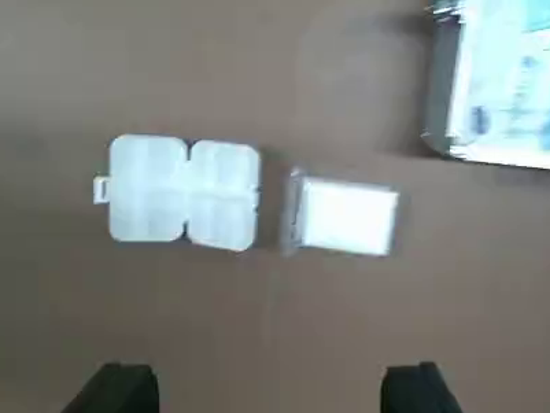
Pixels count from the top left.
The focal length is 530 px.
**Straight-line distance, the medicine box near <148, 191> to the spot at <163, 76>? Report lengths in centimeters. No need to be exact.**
12

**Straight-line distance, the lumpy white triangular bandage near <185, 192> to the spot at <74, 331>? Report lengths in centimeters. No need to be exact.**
22

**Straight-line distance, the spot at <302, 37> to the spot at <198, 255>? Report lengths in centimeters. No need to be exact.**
26

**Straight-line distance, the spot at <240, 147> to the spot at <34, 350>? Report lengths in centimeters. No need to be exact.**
34

